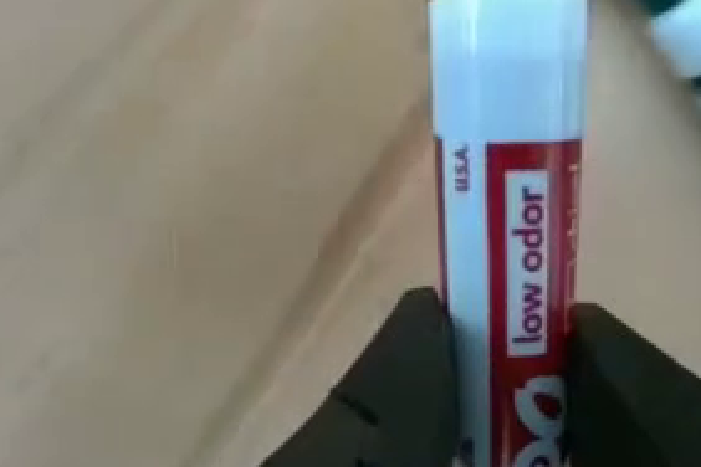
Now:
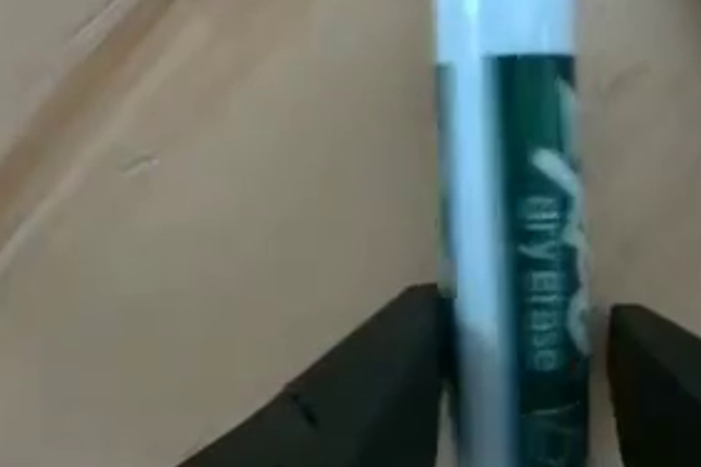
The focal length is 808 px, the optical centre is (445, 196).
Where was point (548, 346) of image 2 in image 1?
moved
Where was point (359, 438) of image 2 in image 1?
on the gripper
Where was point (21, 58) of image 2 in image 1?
[362, 159]
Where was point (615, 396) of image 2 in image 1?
on the gripper
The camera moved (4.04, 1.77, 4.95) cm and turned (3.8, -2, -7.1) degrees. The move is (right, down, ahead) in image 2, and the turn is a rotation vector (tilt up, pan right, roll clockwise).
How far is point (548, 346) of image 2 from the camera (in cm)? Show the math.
Match in image 1: it moved, so can't triangulate
Estimated depth ≈ 9.5 cm
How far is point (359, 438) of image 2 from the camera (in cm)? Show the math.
Match in image 1: it moves with the camera, so can't triangulate
Estimated depth ≈ 6.9 cm
